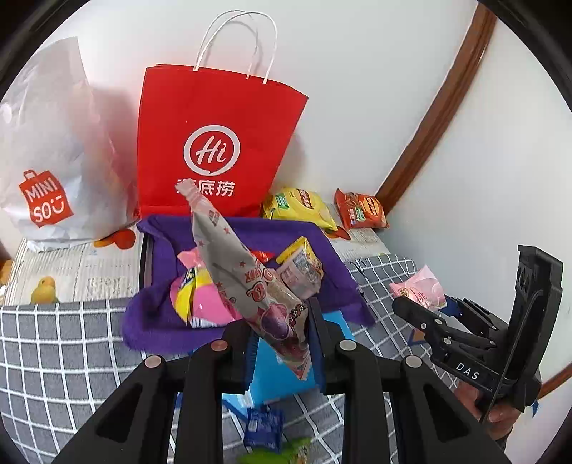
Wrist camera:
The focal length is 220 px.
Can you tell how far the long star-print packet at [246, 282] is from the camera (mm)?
85 millimetres
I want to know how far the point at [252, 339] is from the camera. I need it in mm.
87 millimetres
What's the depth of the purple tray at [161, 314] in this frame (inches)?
9.6 inches
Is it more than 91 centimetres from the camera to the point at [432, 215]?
no
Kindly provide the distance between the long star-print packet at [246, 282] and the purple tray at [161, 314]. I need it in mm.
227 millimetres
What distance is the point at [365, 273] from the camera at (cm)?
45.6 centimetres
